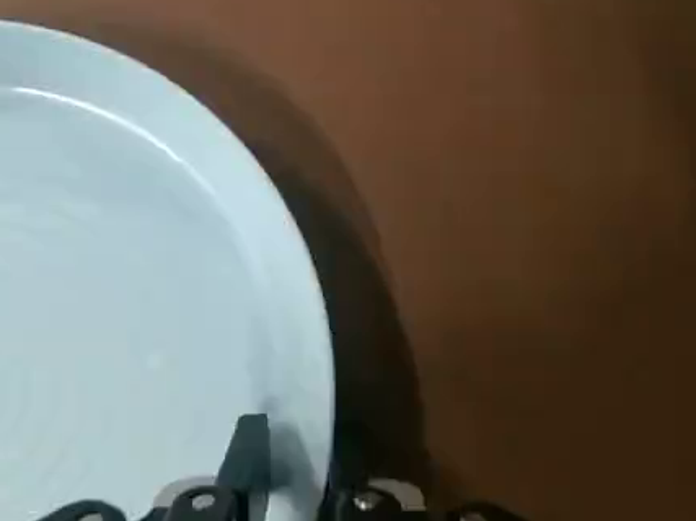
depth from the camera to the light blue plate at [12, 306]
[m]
Roughly 0.160 m.
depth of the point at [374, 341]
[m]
Roughly 0.166 m.
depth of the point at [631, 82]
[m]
Roughly 0.183 m.
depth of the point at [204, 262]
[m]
Roughly 0.161 m.
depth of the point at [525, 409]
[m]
Roughly 0.166 m.
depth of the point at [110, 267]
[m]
Roughly 0.162 m.
